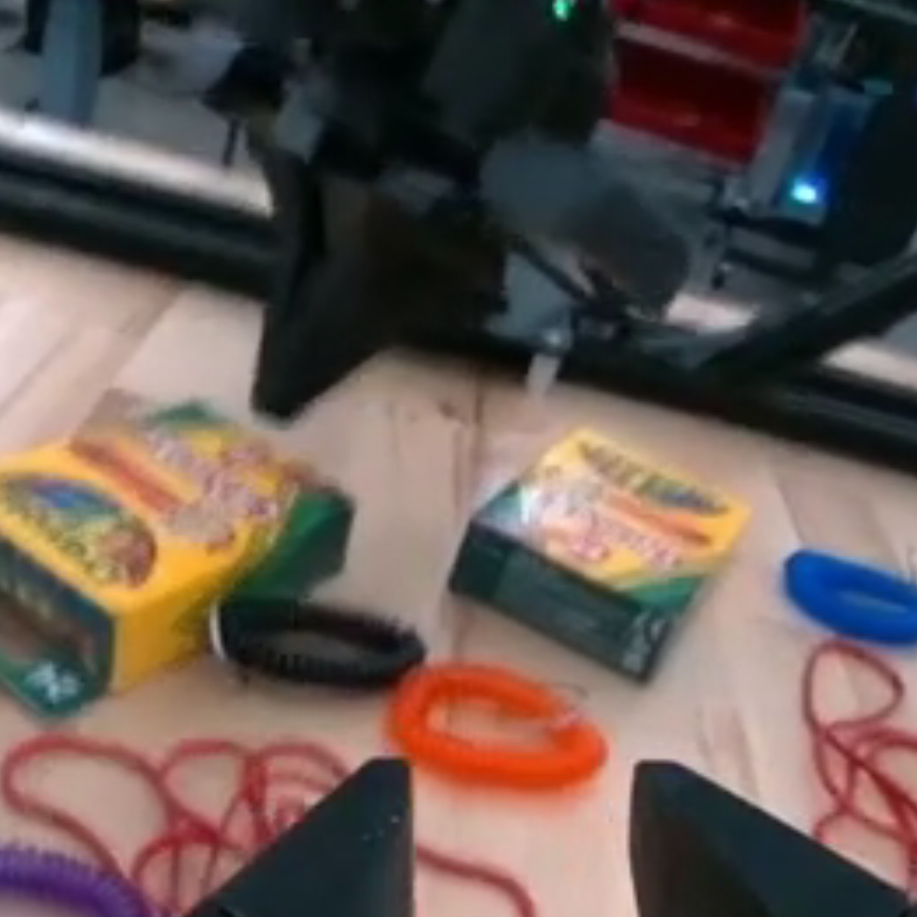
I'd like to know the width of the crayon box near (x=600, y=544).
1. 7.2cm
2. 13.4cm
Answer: 1. 7.2cm
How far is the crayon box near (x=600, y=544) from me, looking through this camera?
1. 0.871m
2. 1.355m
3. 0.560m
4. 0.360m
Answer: 4. 0.360m
